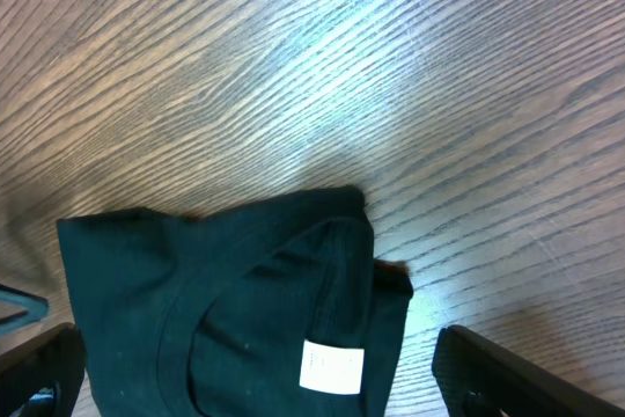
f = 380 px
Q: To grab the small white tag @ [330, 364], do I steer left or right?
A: right
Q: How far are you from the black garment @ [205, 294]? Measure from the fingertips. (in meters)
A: approx. 0.158 m
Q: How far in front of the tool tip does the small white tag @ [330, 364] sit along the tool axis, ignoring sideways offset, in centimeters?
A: approx. 8.5 cm
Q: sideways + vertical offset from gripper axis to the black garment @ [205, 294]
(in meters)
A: left by 0.036 m / down by 0.084 m
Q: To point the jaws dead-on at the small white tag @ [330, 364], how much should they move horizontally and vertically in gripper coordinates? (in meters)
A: right by 0.040 m / down by 0.098 m
